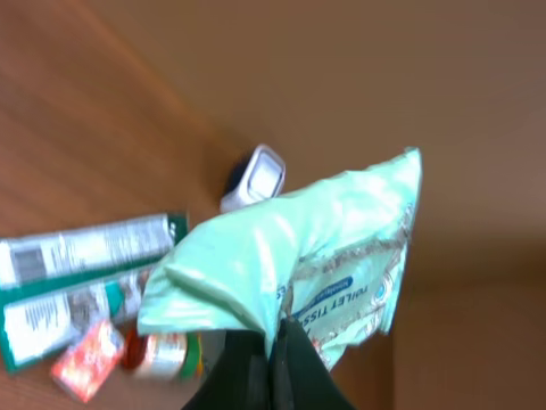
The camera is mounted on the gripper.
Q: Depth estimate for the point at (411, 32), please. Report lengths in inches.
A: about 20.2 inches
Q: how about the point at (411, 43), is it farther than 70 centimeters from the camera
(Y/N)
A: N
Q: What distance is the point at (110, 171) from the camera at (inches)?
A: about 21.1 inches
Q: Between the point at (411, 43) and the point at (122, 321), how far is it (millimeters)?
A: about 551 millimeters
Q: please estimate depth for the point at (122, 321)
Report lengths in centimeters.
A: about 47.6 centimeters
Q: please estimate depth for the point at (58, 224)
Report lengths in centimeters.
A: about 45.9 centimeters
